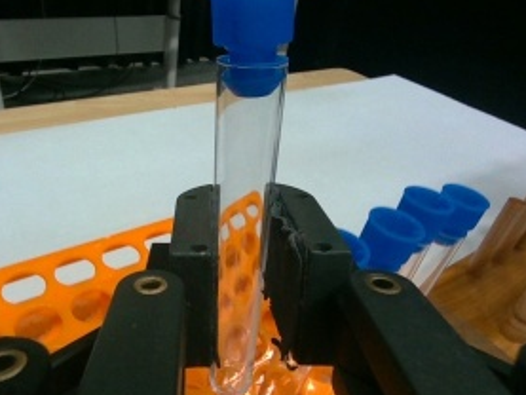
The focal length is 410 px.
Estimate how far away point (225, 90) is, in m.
0.07
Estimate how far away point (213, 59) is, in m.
2.55
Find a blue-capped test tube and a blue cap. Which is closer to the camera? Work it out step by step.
Blue-capped test tube: at (251, 4), depth ≈ 6.3 cm
Blue cap: at (392, 234), depth ≈ 11.6 cm
Compare the depths: 6.3 < 11.6
Answer: blue-capped test tube
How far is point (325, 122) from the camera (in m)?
0.48
